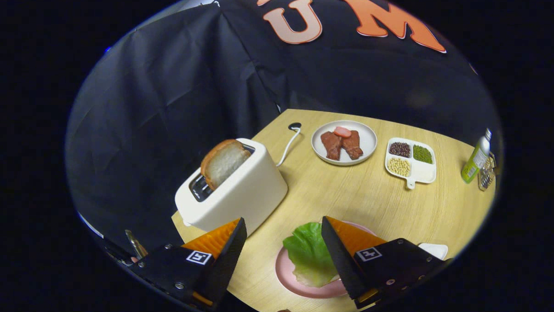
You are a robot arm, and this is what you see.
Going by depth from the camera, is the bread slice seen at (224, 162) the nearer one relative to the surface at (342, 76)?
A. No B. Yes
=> B
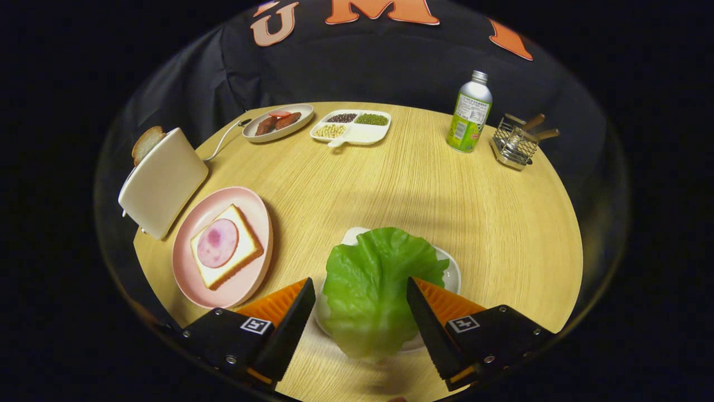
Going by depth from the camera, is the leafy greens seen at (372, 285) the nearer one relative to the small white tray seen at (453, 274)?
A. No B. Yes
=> B
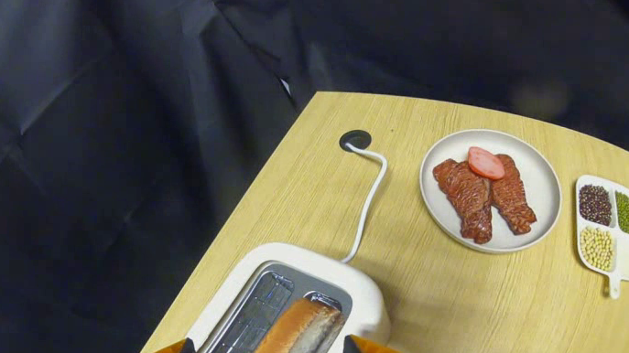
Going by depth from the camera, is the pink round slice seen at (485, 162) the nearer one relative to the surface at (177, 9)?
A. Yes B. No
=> A
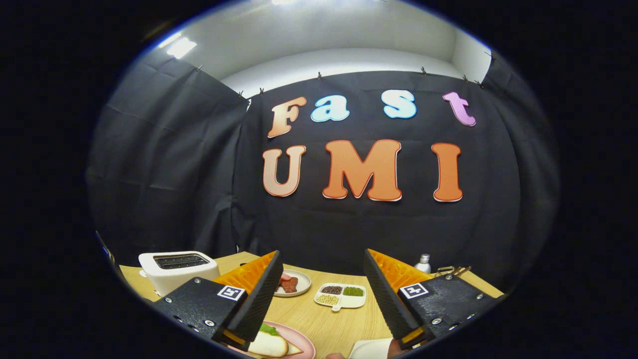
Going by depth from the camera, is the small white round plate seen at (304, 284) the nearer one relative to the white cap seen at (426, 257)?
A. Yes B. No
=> B
